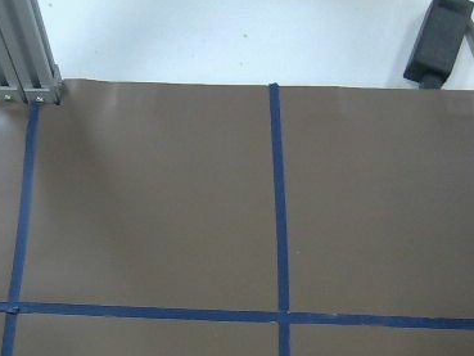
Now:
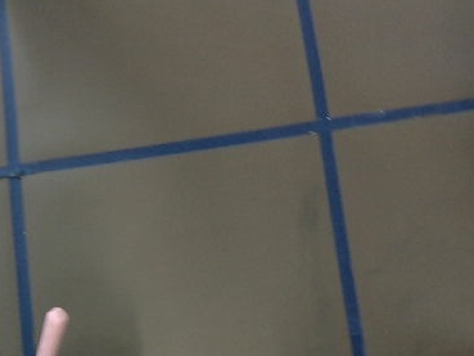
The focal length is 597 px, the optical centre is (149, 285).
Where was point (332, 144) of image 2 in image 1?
[288, 335]
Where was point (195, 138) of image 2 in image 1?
[174, 308]
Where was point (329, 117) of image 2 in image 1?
[289, 311]
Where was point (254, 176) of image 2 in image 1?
[219, 351]
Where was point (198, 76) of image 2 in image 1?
[185, 256]
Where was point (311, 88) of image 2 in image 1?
[279, 283]
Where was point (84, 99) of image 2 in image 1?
[85, 258]
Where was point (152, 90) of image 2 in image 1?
[144, 261]
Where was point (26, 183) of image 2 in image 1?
[20, 319]
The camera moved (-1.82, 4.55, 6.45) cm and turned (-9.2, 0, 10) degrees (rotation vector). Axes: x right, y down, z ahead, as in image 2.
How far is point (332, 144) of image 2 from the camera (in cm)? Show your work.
Same point in image 1: (288, 335)
Lens distortion: small
Corrected for the turn = (288, 335) rotated by (9.2, 0, -10) degrees = (287, 214)
Parallax in y = 214 - 144 = 70 px
Pixels from centre = 214 - 285 = -71 px
Depth = (focal length * move down - pixels from centre * move ahead) / parallax = (597 * 4.55 - (-71) * 6.45) / 70 = (2716.35 - (-457.95)) / 70 = 3174.3 / 70 = 45.3 cm
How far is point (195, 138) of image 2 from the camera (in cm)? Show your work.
Same point in image 1: (174, 308)
Lens distortion: small
Corrected for the turn = (174, 308) rotated by (9.2, 0, -10) degrees = (169, 208)
Parallax in y = 208 - 138 = 70 px
Pixels from centre = 208 - 285 = -77 px
Depth = (focal length * move down - pixels from centre * move ahead) / parallax = (597 * 4.55 - (-77) * 6.45) / 70 = (2716.35 - (-496.65)) / 70 = 3213 / 70 = 45.9 cm
